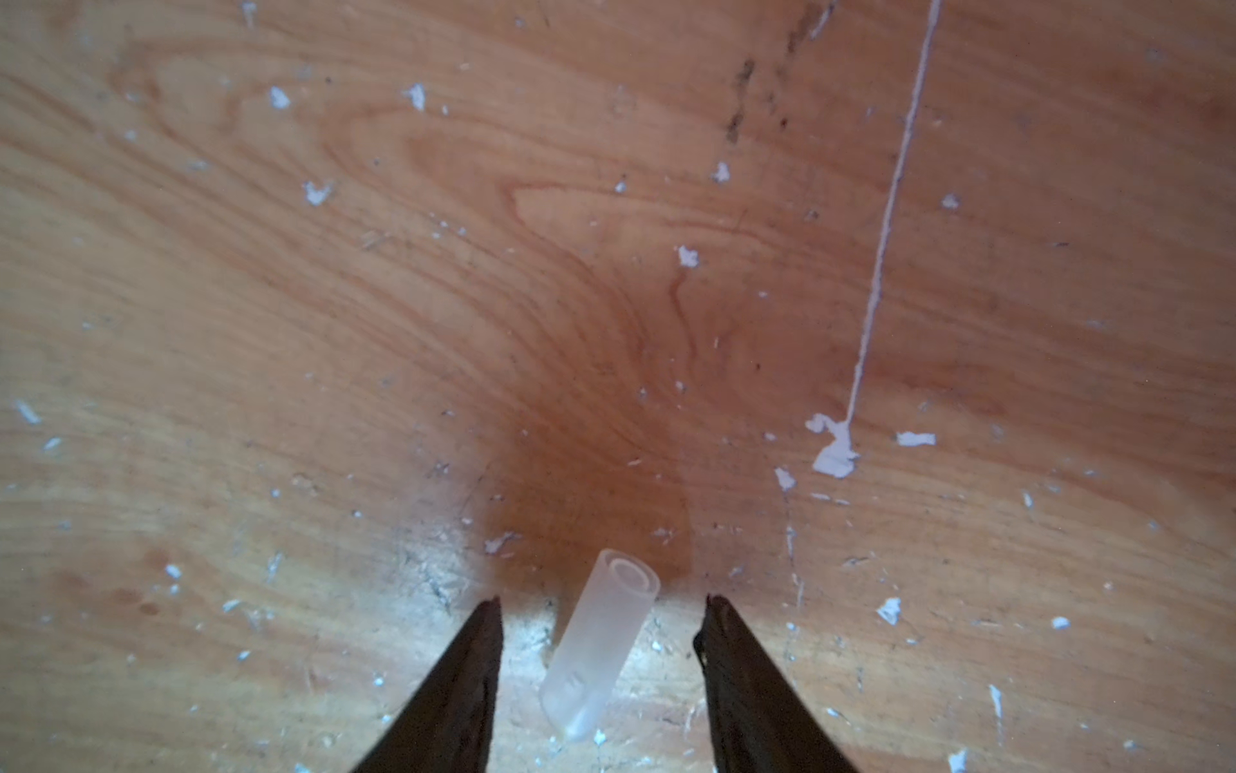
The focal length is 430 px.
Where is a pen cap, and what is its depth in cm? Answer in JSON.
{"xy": [599, 643], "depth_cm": 10.7}
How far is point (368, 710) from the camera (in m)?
0.106
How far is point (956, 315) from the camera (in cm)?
10.5
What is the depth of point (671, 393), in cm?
10.2
